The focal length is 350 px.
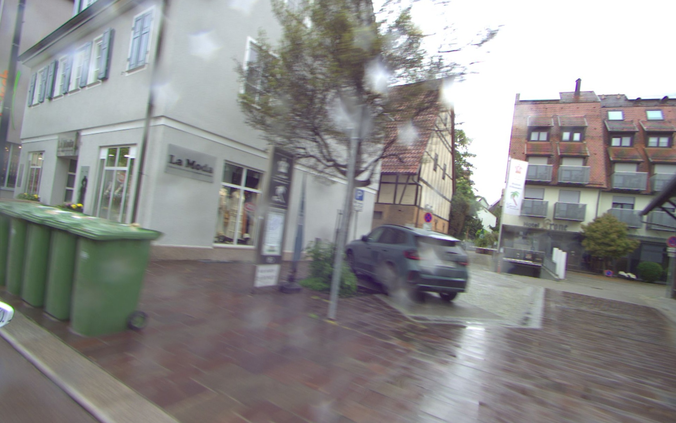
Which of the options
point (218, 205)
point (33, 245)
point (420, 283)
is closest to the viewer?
point (33, 245)

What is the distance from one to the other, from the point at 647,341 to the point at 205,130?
10541 millimetres

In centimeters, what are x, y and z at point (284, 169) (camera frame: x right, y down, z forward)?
(-103, -93, 650)

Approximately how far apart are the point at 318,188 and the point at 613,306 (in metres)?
10.8

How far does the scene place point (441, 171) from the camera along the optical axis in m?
23.9

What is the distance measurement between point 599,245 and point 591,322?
2186 centimetres

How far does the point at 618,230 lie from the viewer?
25.0m

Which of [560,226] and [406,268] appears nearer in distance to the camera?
[406,268]

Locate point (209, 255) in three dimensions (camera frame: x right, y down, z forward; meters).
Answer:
(-3.29, 0.84, 8.80)

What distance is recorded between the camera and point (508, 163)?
2574 cm

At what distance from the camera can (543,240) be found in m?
30.4

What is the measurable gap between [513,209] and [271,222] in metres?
24.1

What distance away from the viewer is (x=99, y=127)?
9678 millimetres

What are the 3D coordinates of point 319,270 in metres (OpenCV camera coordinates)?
(-0.46, 1.08, 7.92)

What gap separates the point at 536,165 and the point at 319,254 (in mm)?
26629

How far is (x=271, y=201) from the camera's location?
6.26 m

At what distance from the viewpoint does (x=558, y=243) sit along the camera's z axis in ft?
100.0

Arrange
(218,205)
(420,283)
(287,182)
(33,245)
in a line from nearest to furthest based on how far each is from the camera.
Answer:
(33,245) < (287,182) < (420,283) < (218,205)

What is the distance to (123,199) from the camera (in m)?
8.57

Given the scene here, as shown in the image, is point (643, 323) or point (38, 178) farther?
point (38, 178)

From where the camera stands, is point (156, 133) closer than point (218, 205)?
Yes

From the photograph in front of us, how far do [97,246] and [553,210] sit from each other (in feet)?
106

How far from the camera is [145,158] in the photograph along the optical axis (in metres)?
7.89
